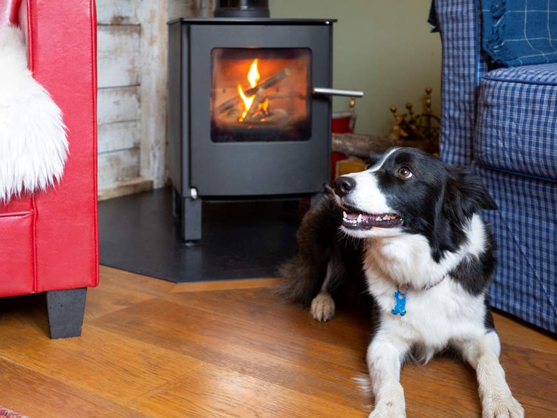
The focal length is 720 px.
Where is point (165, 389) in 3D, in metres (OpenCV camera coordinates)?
(-0.23, 0.37, 1.47)

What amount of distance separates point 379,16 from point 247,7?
3.12 ft

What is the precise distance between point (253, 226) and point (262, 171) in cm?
35

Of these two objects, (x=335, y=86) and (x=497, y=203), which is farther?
(x=335, y=86)

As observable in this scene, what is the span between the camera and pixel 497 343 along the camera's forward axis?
158 cm

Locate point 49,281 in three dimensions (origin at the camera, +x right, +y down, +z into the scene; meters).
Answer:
(-0.52, 0.16, 1.62)

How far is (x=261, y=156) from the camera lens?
256 centimetres

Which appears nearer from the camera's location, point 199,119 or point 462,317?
point 462,317

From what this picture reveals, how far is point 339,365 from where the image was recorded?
1647 mm

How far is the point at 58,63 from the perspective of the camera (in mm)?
1546

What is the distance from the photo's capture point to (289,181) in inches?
102

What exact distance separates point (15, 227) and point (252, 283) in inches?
32.7

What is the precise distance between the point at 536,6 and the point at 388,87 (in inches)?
52.7

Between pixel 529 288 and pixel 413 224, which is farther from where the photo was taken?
pixel 529 288

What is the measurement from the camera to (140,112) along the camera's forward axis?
3371 millimetres

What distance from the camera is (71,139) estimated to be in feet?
5.19

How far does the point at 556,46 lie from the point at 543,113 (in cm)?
42

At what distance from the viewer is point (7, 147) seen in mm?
1426

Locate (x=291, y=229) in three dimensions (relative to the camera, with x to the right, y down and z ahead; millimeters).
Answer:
(51, 79, 2809)

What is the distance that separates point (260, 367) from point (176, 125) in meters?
1.27

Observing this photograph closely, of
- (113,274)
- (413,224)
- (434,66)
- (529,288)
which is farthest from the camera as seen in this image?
(434,66)

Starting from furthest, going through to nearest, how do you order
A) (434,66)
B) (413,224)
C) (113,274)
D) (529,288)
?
(434,66), (113,274), (529,288), (413,224)

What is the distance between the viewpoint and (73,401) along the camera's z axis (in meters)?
1.39
